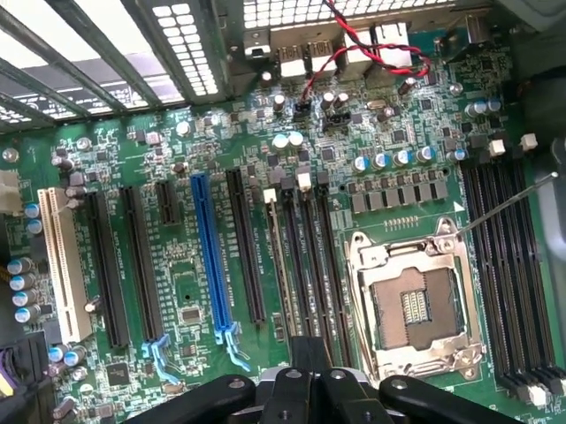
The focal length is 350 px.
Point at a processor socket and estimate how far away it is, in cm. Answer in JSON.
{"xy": [411, 287], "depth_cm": 21.5}
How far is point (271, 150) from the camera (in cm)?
21.3
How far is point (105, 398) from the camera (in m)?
0.205
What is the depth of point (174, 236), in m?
0.209
